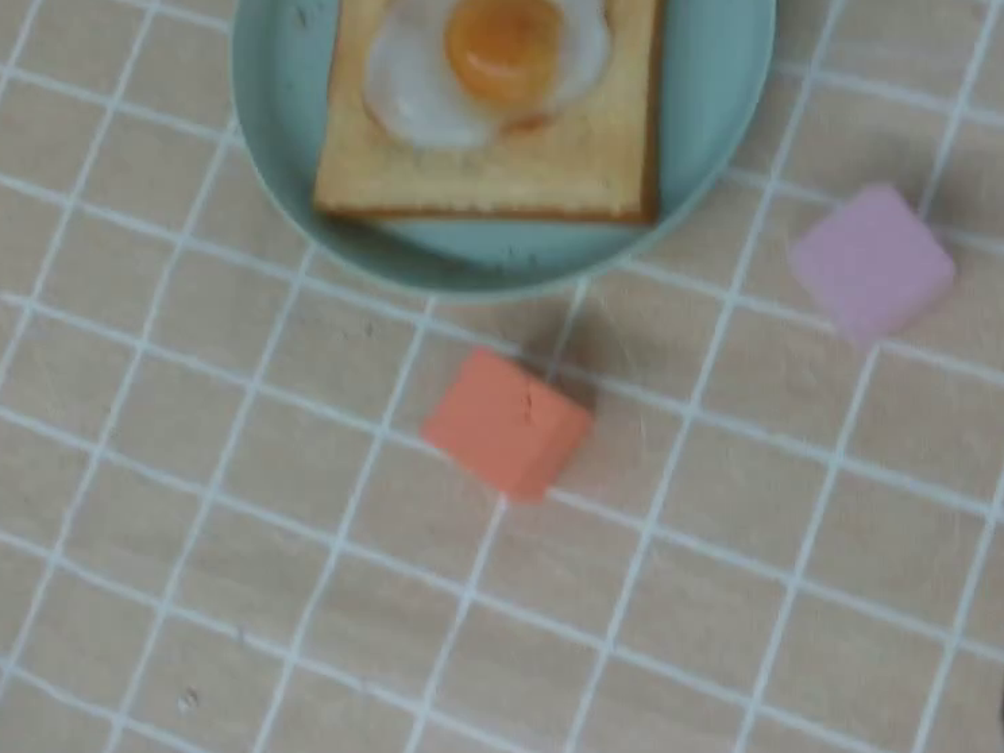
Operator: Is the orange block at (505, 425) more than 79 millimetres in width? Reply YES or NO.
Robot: NO
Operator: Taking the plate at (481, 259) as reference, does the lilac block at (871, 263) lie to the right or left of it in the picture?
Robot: right
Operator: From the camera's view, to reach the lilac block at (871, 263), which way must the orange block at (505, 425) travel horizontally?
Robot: right
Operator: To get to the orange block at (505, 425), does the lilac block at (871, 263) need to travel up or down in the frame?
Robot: down
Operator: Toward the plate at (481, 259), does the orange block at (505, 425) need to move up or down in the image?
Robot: up
